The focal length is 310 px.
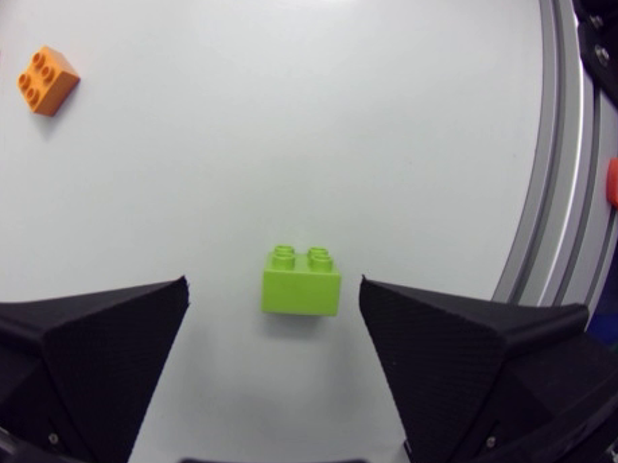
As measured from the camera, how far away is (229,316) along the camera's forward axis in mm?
156

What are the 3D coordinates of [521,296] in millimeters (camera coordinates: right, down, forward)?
(121, 39, 140)

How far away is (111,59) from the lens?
12.5 cm

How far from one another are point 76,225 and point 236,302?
106 millimetres

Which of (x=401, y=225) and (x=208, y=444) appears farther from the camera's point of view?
(x=208, y=444)

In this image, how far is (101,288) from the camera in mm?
149

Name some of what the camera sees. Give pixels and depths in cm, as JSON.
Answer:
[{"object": "desk", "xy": [260, 111], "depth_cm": 13.8}, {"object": "lime brick", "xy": [302, 276], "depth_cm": 11.9}]

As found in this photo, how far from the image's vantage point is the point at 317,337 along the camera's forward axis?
0.161m

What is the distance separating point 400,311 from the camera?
0.090 meters

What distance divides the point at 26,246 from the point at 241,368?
0.546ft

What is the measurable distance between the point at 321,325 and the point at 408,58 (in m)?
0.150

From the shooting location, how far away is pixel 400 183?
14.9 centimetres

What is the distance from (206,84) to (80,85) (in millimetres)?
83

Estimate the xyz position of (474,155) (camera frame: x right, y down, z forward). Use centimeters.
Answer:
(9.4, -4.0, 14.9)

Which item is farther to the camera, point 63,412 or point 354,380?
point 354,380

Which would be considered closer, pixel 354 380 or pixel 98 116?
pixel 98 116

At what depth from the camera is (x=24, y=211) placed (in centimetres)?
13.6

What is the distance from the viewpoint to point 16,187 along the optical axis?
0.133 m
